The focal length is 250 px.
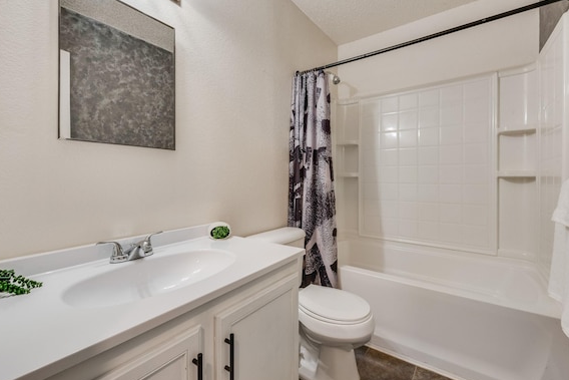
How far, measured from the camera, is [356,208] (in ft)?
8.35

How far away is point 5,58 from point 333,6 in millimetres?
1977

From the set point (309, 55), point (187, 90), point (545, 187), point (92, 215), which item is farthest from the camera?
point (309, 55)

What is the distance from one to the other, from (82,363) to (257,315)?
497mm

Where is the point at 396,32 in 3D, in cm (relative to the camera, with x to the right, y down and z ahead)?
(101, -142, 218)

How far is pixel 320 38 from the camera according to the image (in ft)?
7.21

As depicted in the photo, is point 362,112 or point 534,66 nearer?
point 534,66

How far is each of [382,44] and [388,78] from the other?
12.7 inches

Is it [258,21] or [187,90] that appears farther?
[258,21]

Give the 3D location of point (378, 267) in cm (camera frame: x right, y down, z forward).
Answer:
(90, 73, 238)

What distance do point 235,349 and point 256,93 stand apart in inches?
54.0

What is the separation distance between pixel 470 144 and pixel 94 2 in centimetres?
242

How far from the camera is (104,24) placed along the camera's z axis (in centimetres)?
93

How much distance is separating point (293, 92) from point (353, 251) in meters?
1.62

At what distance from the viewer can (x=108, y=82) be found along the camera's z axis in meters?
0.94

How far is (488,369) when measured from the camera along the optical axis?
1376 millimetres

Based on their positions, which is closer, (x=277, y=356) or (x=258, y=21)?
(x=277, y=356)

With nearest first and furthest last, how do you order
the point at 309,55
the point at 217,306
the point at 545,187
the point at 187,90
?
the point at 217,306 < the point at 187,90 < the point at 545,187 < the point at 309,55

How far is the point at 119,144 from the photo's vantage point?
0.99 meters

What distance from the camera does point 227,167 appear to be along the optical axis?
142 centimetres

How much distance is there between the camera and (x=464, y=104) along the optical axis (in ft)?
6.40

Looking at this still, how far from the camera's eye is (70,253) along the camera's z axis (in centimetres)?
86

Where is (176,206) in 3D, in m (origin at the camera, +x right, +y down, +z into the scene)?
(-0.50, 0.07, 1.19)
